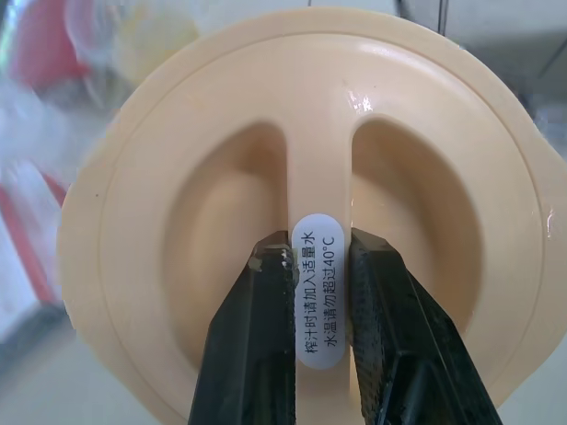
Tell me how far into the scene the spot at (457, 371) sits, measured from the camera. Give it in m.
About 0.059 m
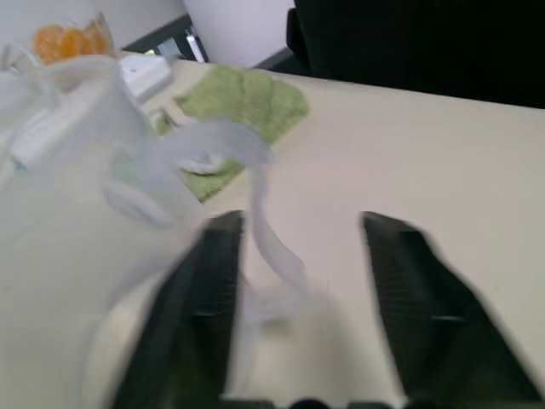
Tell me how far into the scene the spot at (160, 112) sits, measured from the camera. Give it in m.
About 0.318 m
